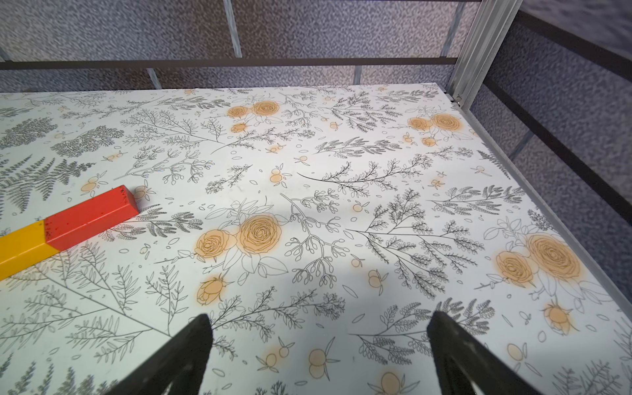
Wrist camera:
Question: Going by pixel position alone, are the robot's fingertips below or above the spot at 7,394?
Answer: above

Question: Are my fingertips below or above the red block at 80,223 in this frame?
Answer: below

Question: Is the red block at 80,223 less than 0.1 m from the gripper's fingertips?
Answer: no

